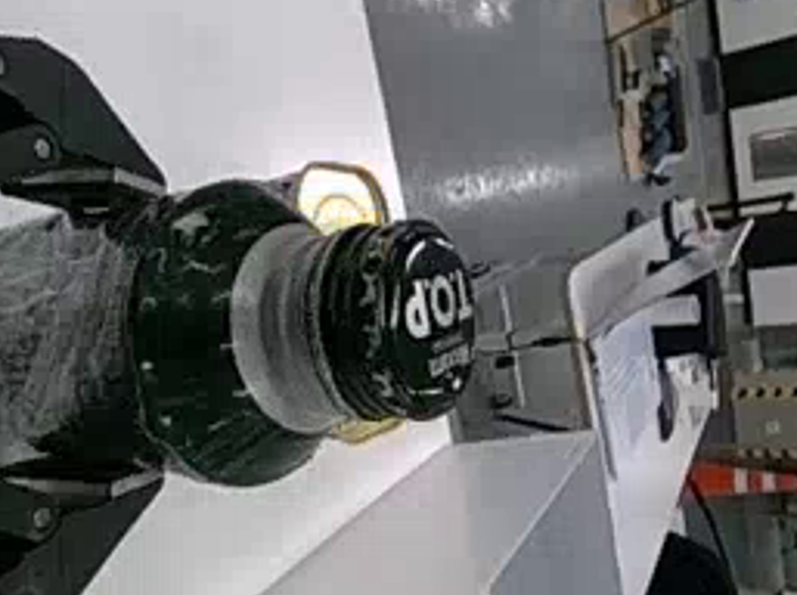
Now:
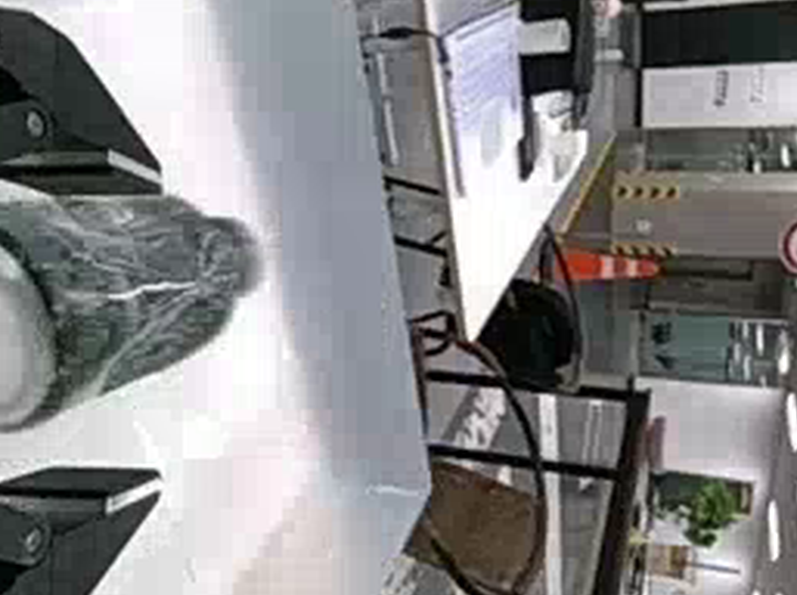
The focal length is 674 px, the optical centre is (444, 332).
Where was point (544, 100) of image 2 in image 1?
[677, 362]
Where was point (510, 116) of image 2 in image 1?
[649, 387]
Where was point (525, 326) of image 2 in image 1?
[679, 588]
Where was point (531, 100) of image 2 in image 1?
[665, 363]
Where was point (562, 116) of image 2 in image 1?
[693, 369]
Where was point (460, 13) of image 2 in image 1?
[601, 311]
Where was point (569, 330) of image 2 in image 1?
[724, 588]
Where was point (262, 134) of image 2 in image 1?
[501, 580]
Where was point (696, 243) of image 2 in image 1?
out of view
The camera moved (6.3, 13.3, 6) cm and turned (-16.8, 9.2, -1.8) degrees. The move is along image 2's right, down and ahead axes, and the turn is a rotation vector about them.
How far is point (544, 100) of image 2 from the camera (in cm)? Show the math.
Match in image 1: (677, 362)
Lens distortion: small
Corrected for the turn = (677, 362) rotated by (16.8, -9.2, 1.8) degrees = (568, 169)
Disparity in y = 169 - 100 = 69 px
Pixels from centre = 169 - 332 = -163 px
Depth = (focal length * move down - pixels from centre * move ahead) / disparity = (674 * 13.3 - (-163) * 6) / 69 = (8964.2 - (-978)) / 69 = 9942.2 / 69 = 144.1 cm
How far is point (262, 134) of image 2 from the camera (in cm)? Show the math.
Match in image 1: (501, 580)
Lens distortion: small
Corrected for the turn = (501, 580) rotated by (16.8, -9.2, 1.8) degrees = (387, 372)
Disparity in y = 372 - 134 = 238 px
Pixels from centre = 372 - 332 = 40 px
Depth = (focal length * move down - pixels from centre * move ahead) / disparity = (674 * 13.3 - 40 * 6) / 238 = (8964.2 - 240) / 238 = 8724.2 / 238 = 36.7 cm
